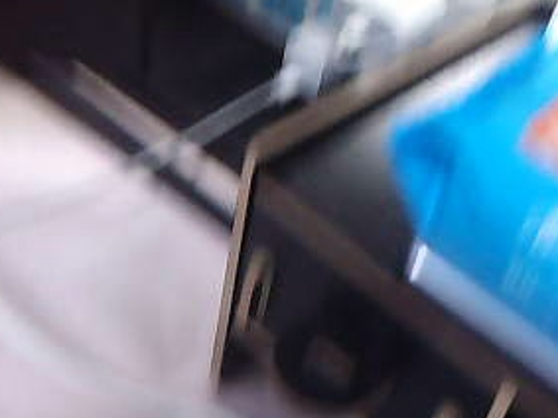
the point at (385, 160) distance to camera	30.3 centimeters
viewer distance to the point at (208, 95)	49.3 centimeters
real distance the point at (478, 338) to the point at (48, 38)	24.7 centimeters
measured depth of the point at (48, 38)	41.0 centimeters
the point at (10, 282) z distance from camera	38.9 centimeters
closer to viewer the point at (308, 166) vs the point at (478, 338)	the point at (478, 338)
the point at (541, 357) distance from viewpoint	24.3 centimeters
real distance the point at (541, 357) to the point at (208, 95)	29.2 centimeters
